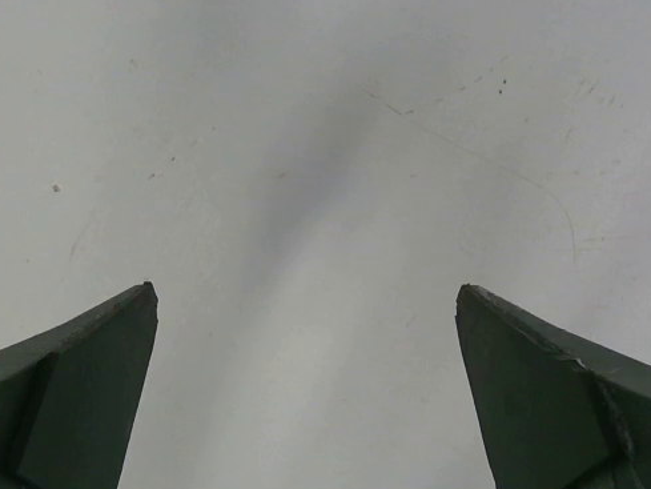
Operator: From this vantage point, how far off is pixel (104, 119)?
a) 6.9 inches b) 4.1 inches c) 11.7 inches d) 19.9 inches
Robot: c)
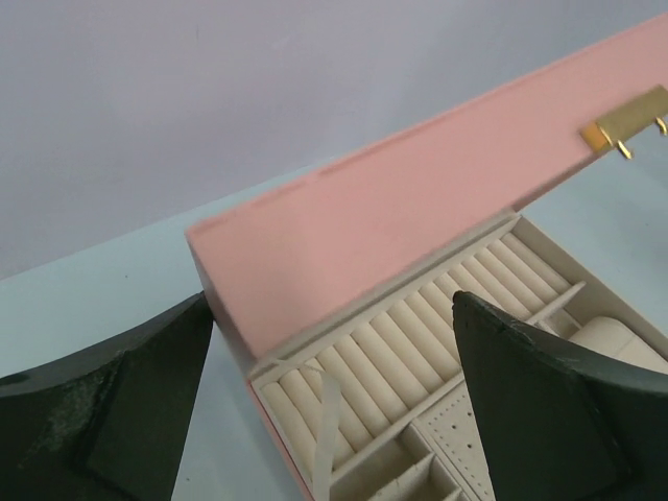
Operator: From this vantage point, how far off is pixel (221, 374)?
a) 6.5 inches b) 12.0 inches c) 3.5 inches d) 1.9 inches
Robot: b)
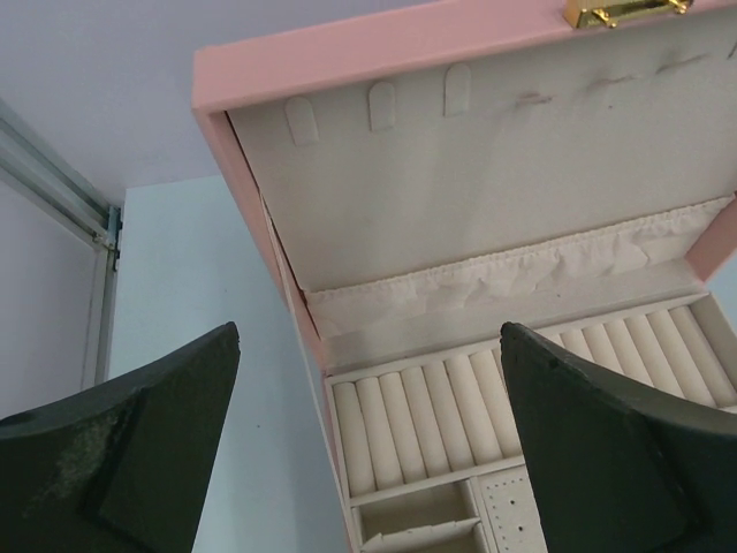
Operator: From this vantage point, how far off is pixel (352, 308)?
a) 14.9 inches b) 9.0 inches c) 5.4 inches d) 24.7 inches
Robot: b)
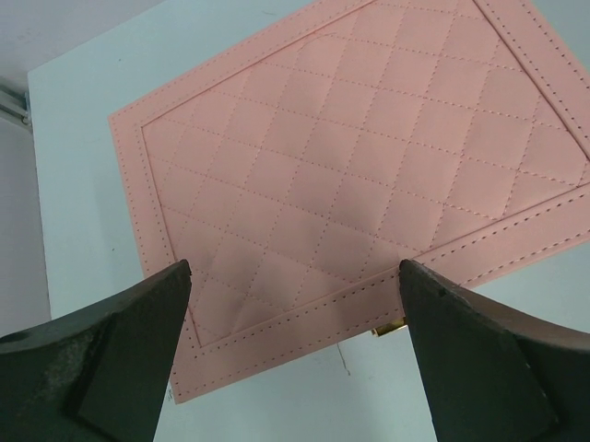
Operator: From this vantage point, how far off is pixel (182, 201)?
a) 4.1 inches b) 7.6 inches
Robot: b)
